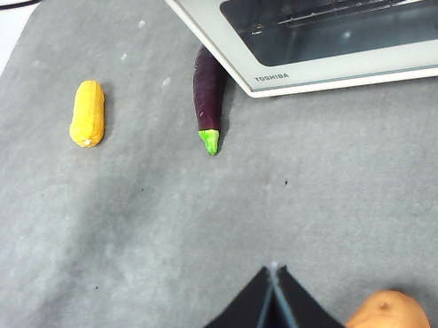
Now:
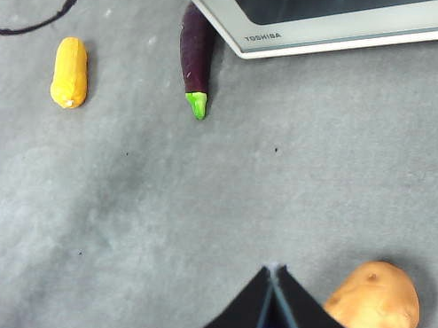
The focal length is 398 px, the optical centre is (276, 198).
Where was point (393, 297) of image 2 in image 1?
[405, 325]
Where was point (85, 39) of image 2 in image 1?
[102, 81]
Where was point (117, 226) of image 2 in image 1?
[132, 260]
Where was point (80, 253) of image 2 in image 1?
[96, 288]
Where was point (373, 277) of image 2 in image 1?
[385, 305]
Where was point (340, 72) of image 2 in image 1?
[346, 107]
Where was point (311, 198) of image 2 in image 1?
[321, 228]
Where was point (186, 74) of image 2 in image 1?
[199, 113]
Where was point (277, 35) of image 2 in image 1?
[285, 75]
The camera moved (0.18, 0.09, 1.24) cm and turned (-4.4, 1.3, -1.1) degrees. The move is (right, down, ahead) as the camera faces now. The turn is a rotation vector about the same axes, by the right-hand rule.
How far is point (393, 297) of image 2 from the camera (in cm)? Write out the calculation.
Match in image 1: (405, 325)
Lens distortion: small
With the camera's turn undone = (405, 325) rotated by (4.4, -1.3, 1.1) degrees = (390, 294)
Shift in x = 390 - 393 = -3 px, too small to triangulate
Depth ≈ 28.0 cm
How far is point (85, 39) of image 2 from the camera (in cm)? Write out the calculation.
Match in image 1: (102, 81)
Lens distortion: small
With the camera's turn undone = (102, 81) rotated by (4.4, -1.3, 1.1) degrees = (89, 42)
Shift in x = 89 - 85 = 4 px, too small to triangulate
Depth ≈ 63.8 cm
